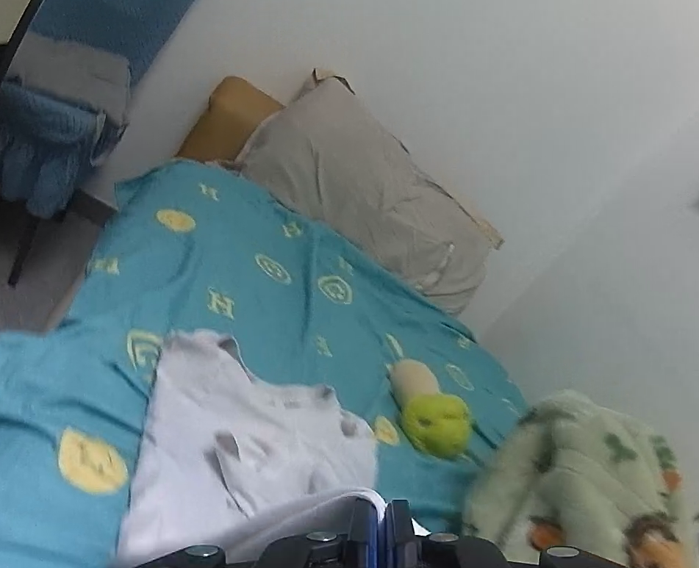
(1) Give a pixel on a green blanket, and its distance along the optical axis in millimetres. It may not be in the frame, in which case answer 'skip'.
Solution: (590, 480), 574mm
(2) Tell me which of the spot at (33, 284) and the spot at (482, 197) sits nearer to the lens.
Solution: spot at (33, 284)
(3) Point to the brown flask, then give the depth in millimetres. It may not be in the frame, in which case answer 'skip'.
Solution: skip
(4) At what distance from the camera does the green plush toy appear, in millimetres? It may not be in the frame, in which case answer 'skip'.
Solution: 838
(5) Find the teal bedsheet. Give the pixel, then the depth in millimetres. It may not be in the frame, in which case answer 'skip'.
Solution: (31, 494), 370mm
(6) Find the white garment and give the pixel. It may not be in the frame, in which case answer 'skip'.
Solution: (245, 449)
